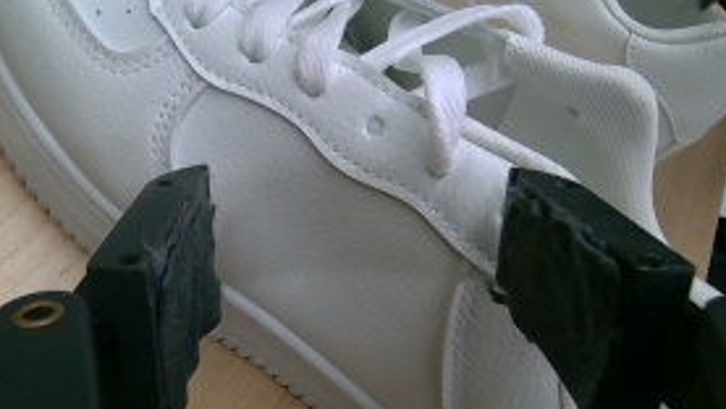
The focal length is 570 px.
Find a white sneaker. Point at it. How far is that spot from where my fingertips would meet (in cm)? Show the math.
Where the fingertips would meet: at (352, 212), depth ≈ 11.2 cm
White sneaker: at (155, 53), depth ≈ 13.4 cm
Ahead = object depth - fingertip depth = 13.4 - 11.2 = 2.2 cm
Right of the fingertips ≈ -4.4 cm
Down from the fingertips ≈ -3.7 cm
Straight-line distance = √(ahead² + right² + down²) = √(2.2² + (-4.4)² + (-3.7)²) = 6.2 cm
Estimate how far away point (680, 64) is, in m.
0.207
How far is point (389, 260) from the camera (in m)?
0.124
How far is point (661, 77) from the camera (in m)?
0.213
